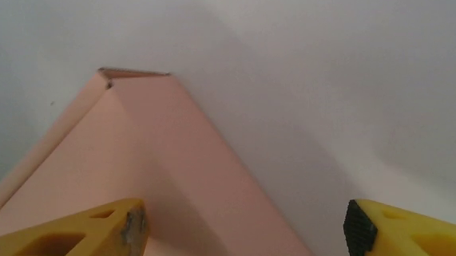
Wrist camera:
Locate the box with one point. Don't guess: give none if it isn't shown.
(170, 179)

